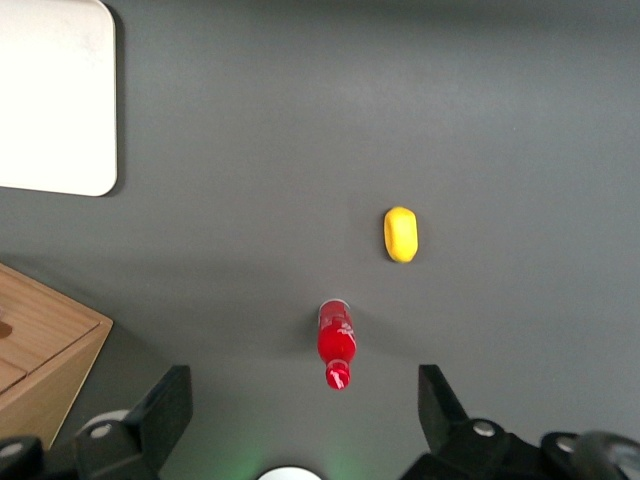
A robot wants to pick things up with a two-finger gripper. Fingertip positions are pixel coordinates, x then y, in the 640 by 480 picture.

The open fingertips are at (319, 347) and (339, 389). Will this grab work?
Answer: Yes

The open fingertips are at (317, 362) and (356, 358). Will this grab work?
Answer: Yes

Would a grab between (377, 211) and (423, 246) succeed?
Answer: Yes

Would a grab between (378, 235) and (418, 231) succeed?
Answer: Yes

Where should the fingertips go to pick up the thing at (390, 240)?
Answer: [[377, 235], [419, 231]]

